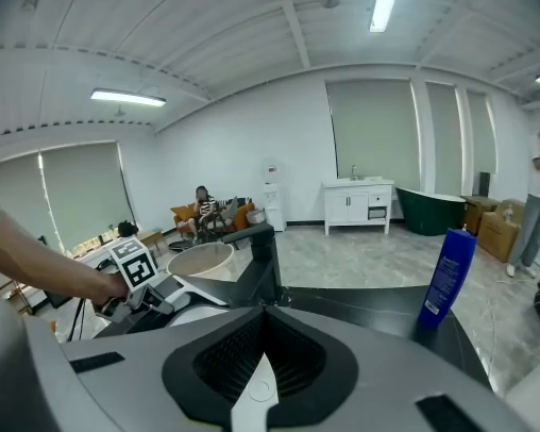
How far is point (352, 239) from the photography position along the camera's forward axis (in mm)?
2075

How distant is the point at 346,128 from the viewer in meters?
2.296

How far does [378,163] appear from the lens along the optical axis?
2287 millimetres

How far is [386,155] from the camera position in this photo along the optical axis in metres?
2.216

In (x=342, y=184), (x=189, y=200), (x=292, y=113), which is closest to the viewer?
(x=342, y=184)

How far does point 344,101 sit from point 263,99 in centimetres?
134.5

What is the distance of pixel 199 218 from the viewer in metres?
2.892

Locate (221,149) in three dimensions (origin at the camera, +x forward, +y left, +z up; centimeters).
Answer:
(294.6, 92.7, 129.2)

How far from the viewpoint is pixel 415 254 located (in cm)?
144.4

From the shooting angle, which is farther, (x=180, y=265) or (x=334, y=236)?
(x=334, y=236)

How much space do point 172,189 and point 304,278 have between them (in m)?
3.668

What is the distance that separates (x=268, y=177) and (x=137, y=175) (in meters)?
2.931

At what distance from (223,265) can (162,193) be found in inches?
135.36

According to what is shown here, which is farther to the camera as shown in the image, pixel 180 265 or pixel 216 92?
pixel 216 92

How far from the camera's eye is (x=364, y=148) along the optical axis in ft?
7.549

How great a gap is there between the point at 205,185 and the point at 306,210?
7.003 ft

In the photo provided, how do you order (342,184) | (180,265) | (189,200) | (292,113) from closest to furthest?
(180,265), (342,184), (292,113), (189,200)

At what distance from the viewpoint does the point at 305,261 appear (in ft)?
5.843

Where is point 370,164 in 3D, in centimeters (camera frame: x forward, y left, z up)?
(233.6, -162.4, 85.7)

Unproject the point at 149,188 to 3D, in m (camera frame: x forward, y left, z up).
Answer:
(3.212, 2.785, 0.668)

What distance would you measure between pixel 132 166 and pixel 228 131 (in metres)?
2.248

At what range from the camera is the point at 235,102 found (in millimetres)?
2609
